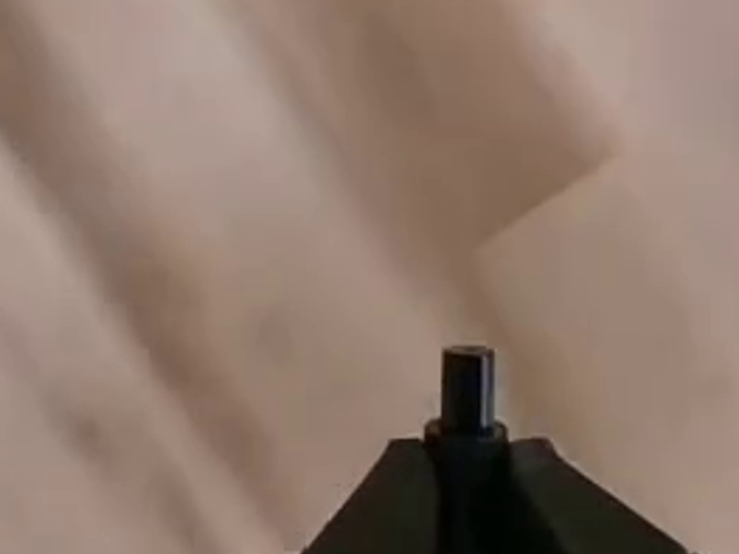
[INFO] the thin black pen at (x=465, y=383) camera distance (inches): 4.1
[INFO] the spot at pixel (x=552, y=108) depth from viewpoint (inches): 6.1
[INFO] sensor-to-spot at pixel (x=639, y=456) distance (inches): 6.3
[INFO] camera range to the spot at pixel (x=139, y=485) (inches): 6.0
